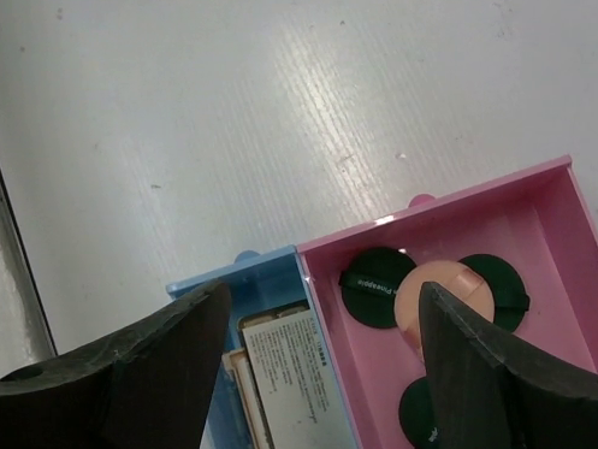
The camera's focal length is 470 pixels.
depth at the tray at 486,193: 24 centimeters
sensor-to-point at 93,191 distance: 36 centimeters
farther from viewpoint the point at 359,425 vs the point at 318,82: the point at 318,82
